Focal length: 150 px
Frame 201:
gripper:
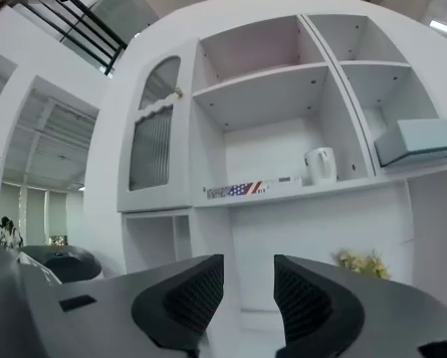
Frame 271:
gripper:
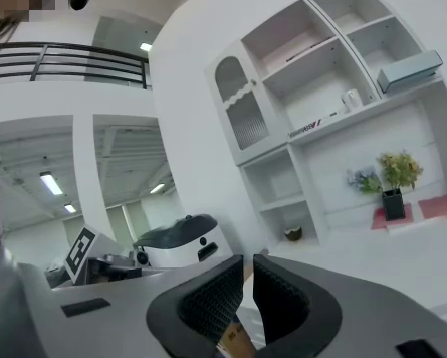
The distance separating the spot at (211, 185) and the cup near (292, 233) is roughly 0.835 metres.
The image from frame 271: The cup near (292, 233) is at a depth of 0.735 metres.
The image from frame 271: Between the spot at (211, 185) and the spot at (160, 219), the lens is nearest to the spot at (211, 185).
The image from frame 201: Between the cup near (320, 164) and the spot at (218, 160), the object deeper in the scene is the spot at (218, 160).
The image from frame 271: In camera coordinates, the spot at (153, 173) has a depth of 4.783 metres.
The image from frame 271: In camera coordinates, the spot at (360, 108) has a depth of 0.386 metres.
